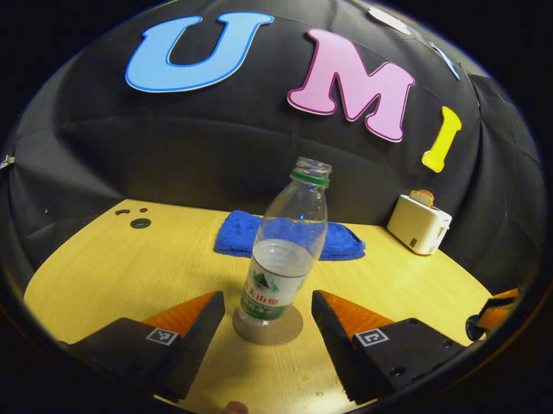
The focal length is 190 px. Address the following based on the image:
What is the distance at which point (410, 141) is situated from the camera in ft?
1.476

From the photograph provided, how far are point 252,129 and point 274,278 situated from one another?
370 millimetres

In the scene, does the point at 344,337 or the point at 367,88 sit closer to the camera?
the point at 344,337

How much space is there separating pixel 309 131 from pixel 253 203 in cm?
26.7

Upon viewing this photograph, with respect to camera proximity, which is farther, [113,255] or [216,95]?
[216,95]

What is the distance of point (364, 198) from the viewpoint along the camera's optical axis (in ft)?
1.872

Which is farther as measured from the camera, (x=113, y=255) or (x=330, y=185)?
(x=330, y=185)

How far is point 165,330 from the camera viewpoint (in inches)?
2.57

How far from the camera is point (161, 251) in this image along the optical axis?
0.308 m

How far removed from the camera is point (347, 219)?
2.042 feet

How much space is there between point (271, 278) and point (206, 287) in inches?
6.74

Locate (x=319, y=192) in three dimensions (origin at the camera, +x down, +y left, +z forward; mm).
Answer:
(-13, -33, 135)

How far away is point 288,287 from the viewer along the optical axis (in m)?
0.152

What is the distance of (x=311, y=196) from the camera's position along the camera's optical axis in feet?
0.438

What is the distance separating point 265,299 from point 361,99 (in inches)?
20.07

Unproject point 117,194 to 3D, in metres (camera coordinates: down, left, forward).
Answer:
(-0.047, 0.496, 0.411)

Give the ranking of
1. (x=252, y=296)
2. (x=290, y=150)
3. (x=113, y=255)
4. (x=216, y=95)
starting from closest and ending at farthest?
(x=252, y=296)
(x=113, y=255)
(x=216, y=95)
(x=290, y=150)

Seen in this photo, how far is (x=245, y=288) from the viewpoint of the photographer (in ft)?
0.591

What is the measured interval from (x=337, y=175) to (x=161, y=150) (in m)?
0.486

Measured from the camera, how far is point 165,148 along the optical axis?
0.375 m

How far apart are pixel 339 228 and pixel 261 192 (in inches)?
10.31

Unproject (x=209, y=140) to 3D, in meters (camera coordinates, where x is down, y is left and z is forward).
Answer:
(-0.184, 0.158, 0.389)

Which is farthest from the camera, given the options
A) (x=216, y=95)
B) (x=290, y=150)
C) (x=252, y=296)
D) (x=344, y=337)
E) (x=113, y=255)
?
(x=290, y=150)
